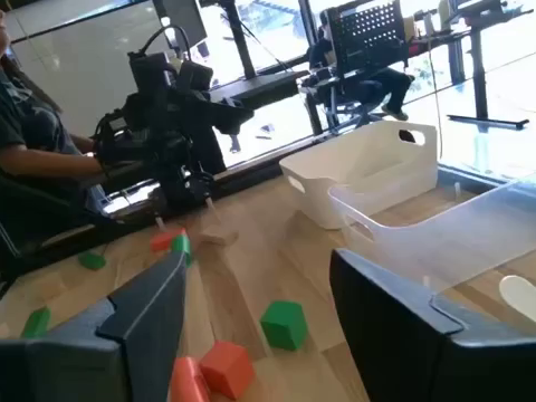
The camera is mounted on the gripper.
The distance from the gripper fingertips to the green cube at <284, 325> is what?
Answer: 0.228 meters
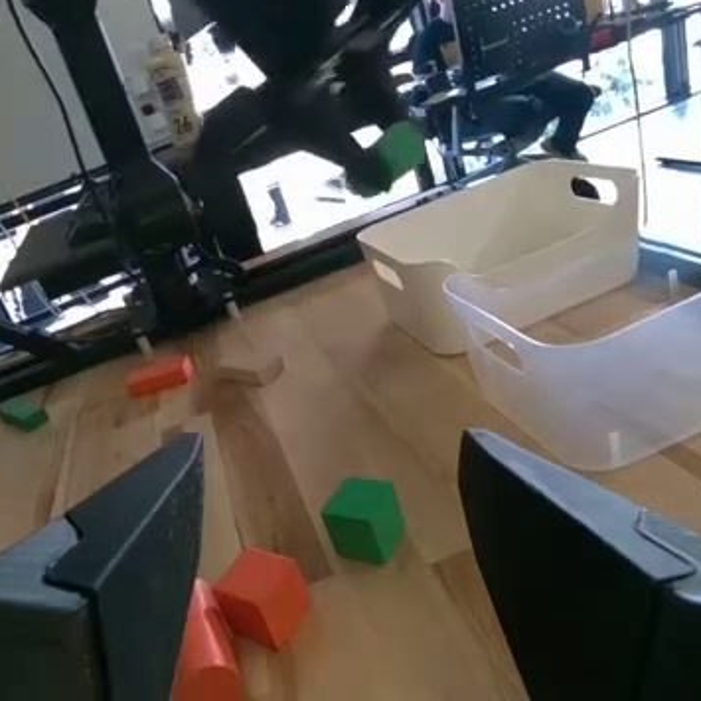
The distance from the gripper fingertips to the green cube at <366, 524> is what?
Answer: 0.220 meters
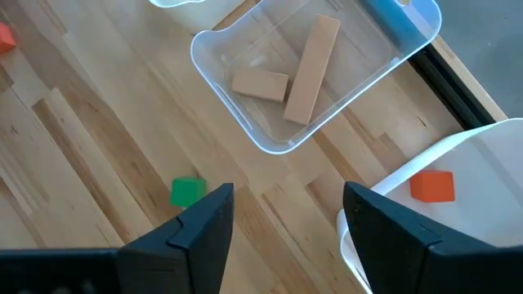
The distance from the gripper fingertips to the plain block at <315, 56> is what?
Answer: 0.225 meters
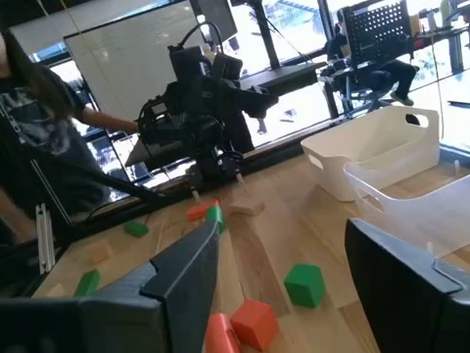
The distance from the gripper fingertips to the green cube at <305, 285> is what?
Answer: 0.228 meters
